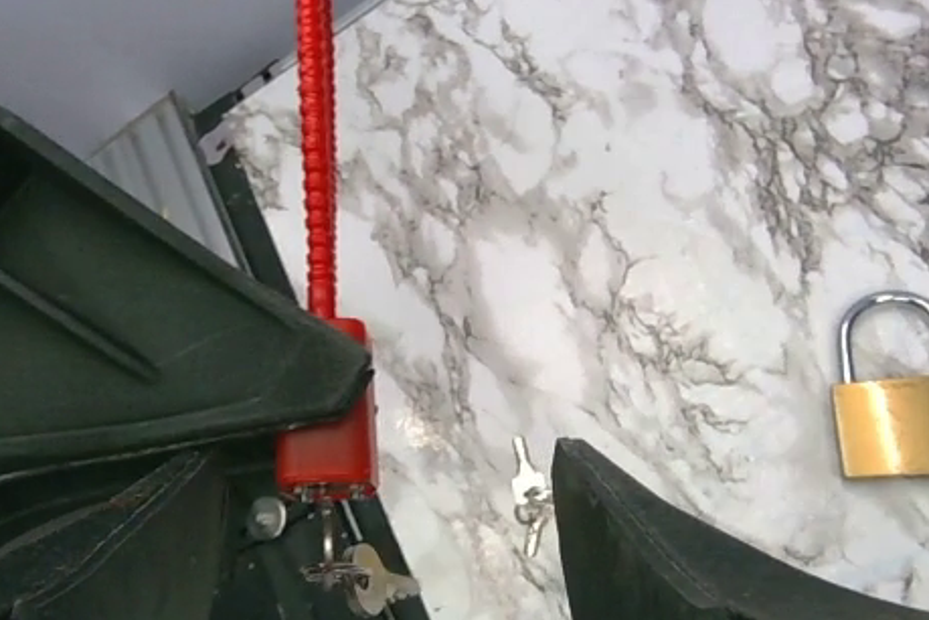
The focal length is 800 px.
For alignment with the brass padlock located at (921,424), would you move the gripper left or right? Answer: Relative to the end effector, the brass padlock located at (921,424) falls on the right.
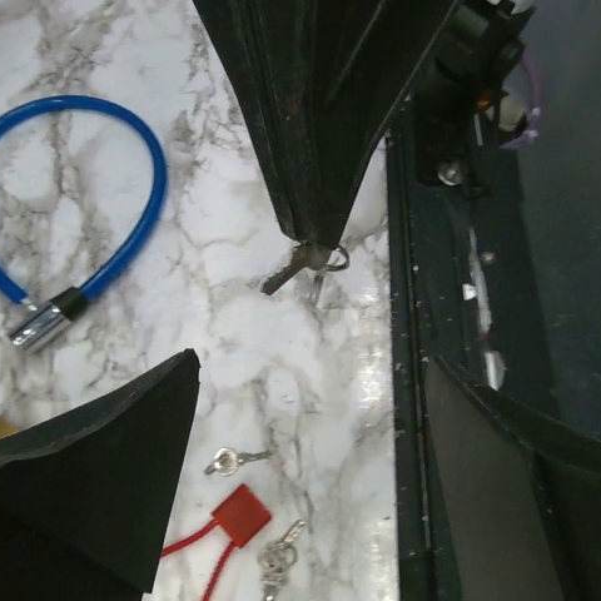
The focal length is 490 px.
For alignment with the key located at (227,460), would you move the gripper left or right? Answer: Relative to the end effector, the key located at (227,460) falls on the left.
